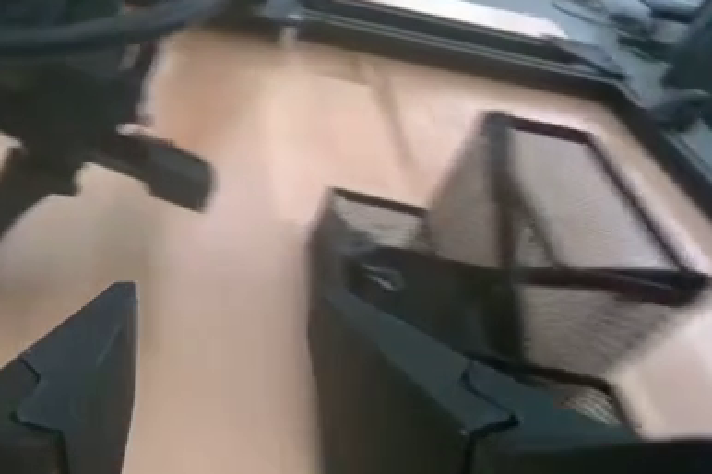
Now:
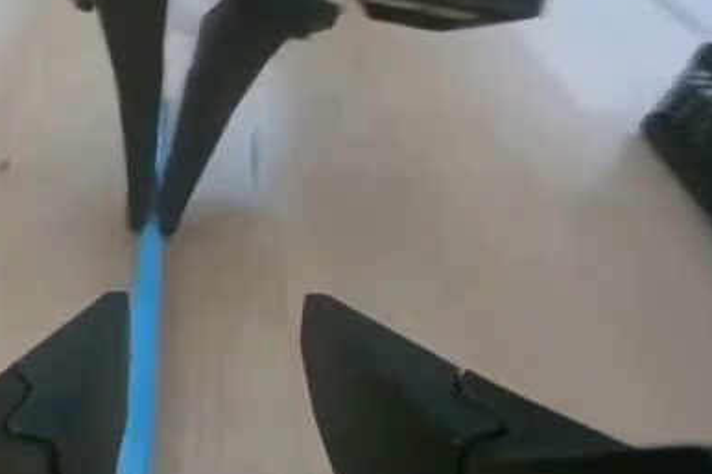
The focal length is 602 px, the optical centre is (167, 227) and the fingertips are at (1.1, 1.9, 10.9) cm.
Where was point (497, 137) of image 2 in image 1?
[196, 235]
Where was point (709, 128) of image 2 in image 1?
[326, 246]
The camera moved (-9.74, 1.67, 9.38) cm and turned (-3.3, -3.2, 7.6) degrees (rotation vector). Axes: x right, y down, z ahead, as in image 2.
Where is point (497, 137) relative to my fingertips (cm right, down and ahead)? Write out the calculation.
Same point in image 1: (196, 235)
Lens distortion: small
Without the rotation = (196, 235) rotated by (3.3, 3.2, -7.6) degrees = (228, 194)
Disparity in x = 228 - 497 = -269 px
Pixels from centre = 228 - 167 = 61 px
Depth = (focal length · move right - pixels from centre · move ahead) / disparity = (602 · (-9.74) - 61 · 9.38) / (-269) = (-5863.48 - 572.18) / (-269) = -6435.66 / (-269) = 23.9 cm
Right of the camera = (x - centre x) · depth / focal length = (497 - 167) · 23.9 / 602 = 13.1 cm
Down from the camera = (y - centre y) · depth / focal length = (137 - 227) · 23.9 / 602 = -3.6 cm
From the fingertips = (right, down, depth) - fingertips = (13.1, -3.6, 23.9) - (1.1, 1.9, 10.9) = (12.0, -5.5, 13.0) cm
Between the fingers? no
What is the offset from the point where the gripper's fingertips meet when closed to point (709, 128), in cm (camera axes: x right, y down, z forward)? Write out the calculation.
Same point in image 1: (326, 246)
Lens distortion: small
Without the rotation = (326, 246) rotated by (3.3, 3.2, -7.6) degrees = (361, 188)
Disparity in x = 361 - 709 = -348 px
Pixels from centre = 361 - 167 = 194 px
Depth = (focal length · move right - pixels from centre · move ahead) / disparity = (602 · (-9.74) - 194 · 9.38) / (-348) = (-5863.48 - 1819.72) / (-348) = -7683.2 / (-348) = 22.1 cm
Right of the camera ≈ 20.2 cm
Down from the camera ≈ -3.7 cm
From the fingertips = (right, down, depth) - fingertips = (20.2, -3.7, 22.1) - (1.1, 1.9, 10.9) = (19.1, -5.6, 11.2) cm
Between the fingers? no
